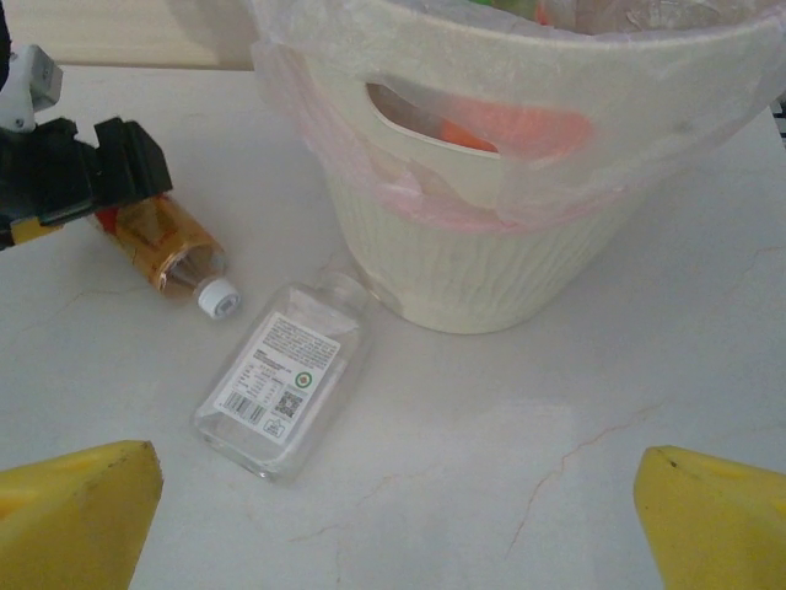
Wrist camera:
Nudging the white cap @ (x=219, y=298) so it sits further from the image's vertical centre line means moving it which way, left or right?
a) left b) right

a

If this photo were placed immediately to the right of another photo, would the white cap @ (x=219, y=298) be closer to the join than to this photo's outer edge?
a) yes b) no

a

